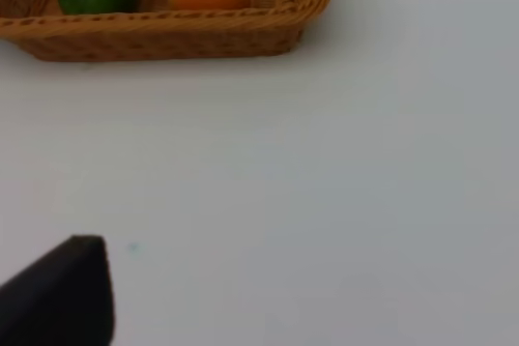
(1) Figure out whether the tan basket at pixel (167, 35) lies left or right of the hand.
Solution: left
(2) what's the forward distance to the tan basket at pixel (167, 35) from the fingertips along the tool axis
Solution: 15.4 inches
